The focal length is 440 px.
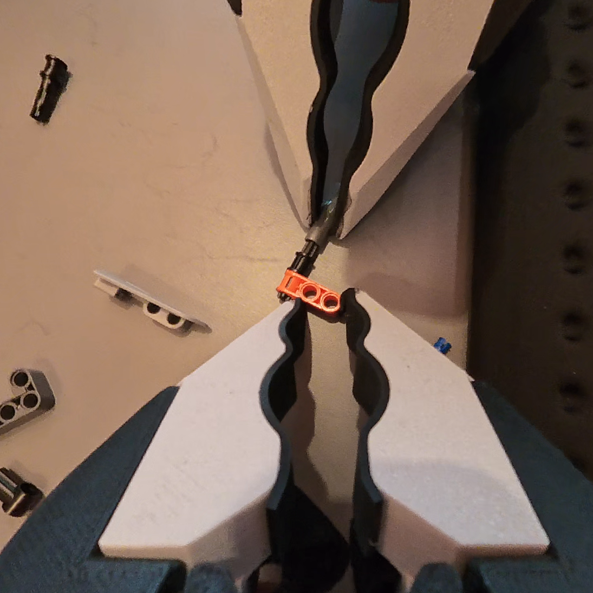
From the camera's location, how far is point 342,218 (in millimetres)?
151

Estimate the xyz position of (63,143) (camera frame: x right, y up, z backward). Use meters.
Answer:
(-0.088, 0.056, -0.180)

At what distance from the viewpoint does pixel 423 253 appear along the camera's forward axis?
0.159 meters

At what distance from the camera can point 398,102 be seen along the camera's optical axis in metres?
0.122

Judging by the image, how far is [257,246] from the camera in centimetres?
16.4

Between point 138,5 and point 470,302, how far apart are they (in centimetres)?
17.6

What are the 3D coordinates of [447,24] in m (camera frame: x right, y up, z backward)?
(0.037, 0.064, -0.110)

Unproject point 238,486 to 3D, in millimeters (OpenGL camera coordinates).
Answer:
(-9, -32, -69)

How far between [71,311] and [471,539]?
151 mm

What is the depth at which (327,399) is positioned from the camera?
148mm

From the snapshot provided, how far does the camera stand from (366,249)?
0.161 meters

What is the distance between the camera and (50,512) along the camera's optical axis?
6.7 cm

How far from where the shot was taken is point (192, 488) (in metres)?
0.070

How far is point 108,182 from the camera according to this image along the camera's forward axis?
0.175 metres
